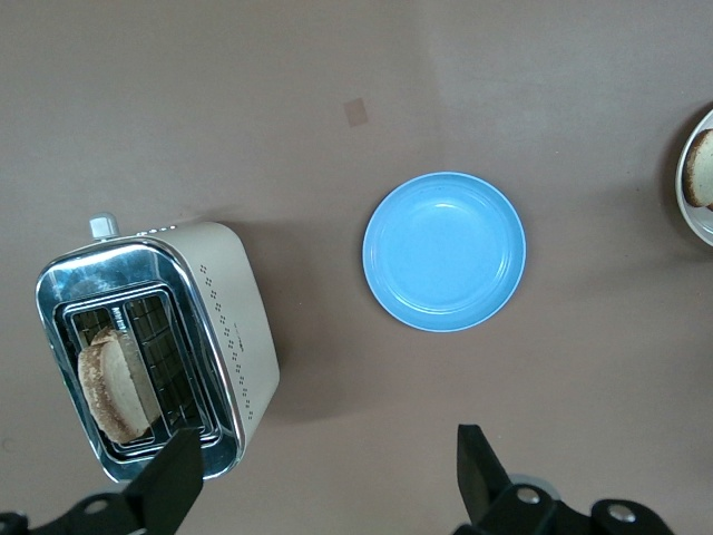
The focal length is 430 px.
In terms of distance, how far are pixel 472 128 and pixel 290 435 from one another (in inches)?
18.86

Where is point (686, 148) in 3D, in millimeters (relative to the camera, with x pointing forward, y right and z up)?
(505, 386, 146)

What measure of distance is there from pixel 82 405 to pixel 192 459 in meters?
0.344

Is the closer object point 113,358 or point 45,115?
point 113,358

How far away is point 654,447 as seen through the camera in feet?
1.960

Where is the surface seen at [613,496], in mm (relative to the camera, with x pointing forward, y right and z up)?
(615, 364, -323)

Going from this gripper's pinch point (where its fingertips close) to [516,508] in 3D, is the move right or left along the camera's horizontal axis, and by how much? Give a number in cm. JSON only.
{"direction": "right", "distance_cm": 4.7}

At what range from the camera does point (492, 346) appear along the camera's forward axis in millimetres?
576

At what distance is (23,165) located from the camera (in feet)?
1.806

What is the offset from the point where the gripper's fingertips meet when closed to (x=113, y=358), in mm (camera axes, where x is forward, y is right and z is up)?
(214, -208, -14)

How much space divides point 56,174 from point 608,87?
0.695 metres

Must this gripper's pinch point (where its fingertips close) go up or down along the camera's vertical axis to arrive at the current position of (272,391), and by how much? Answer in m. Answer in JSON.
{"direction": "down", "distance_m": 0.088}

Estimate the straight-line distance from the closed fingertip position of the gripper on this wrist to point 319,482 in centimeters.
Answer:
52.6

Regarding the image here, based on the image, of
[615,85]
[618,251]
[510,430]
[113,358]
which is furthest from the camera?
[510,430]

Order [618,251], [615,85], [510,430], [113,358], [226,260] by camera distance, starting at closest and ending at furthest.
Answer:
[113,358] < [226,260] < [615,85] < [618,251] < [510,430]

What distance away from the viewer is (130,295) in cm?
38.7

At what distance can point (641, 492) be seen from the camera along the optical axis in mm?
612

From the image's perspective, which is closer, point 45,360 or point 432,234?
point 432,234

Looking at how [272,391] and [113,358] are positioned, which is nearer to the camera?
[113,358]

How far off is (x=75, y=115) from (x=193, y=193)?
174mm

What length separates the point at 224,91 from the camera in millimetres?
525

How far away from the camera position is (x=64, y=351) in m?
0.399

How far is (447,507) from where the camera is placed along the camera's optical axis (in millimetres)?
629

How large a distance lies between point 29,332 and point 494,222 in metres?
0.645

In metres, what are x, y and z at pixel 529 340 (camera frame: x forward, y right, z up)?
(0.573, 0.226, -0.091)

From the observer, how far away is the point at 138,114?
1.751 ft

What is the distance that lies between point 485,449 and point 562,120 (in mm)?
499
